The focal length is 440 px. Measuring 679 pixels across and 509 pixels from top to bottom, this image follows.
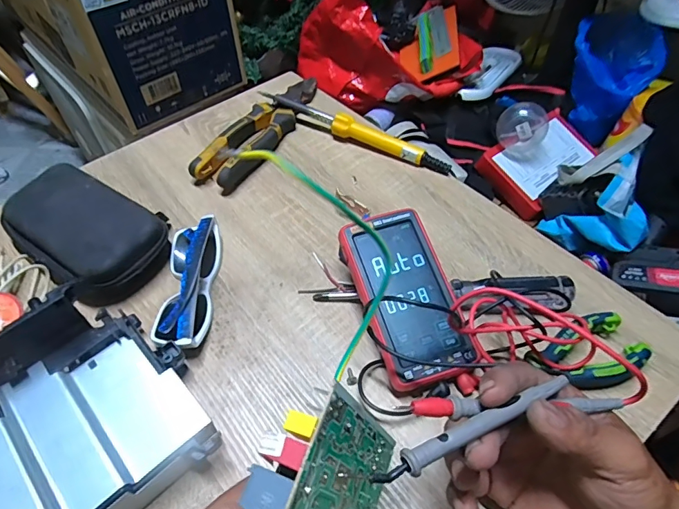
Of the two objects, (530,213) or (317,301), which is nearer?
(317,301)

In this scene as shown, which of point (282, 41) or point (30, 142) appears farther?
point (30, 142)

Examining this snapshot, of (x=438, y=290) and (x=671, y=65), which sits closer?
(x=438, y=290)

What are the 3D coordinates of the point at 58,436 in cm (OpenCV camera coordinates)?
(-19.3, 12.5, 29.1)

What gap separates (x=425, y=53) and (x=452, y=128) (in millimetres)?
171

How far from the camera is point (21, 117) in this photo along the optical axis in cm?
175.9

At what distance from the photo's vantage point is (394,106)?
1.05m

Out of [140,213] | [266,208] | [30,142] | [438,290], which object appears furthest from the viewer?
[30,142]

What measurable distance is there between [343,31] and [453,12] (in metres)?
0.34

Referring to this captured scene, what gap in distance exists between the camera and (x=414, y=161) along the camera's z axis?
525 mm

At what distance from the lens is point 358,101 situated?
1021 millimetres

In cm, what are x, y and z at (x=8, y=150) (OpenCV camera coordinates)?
(-126.6, -39.6, 165.3)

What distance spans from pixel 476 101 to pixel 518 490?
0.90m

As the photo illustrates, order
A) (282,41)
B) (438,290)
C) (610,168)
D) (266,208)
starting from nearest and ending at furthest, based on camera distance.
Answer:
(438,290), (266,208), (610,168), (282,41)

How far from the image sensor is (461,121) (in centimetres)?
101.6

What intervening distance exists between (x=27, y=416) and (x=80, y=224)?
0.18 meters

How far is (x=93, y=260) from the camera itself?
1.250 feet

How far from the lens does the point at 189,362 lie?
14.74 inches

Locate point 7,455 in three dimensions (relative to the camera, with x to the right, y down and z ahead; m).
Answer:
(-0.212, 0.128, 0.268)

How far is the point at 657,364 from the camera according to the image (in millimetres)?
376

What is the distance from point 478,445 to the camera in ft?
0.76

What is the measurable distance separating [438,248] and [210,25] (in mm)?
658

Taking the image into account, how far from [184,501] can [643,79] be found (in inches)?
42.16
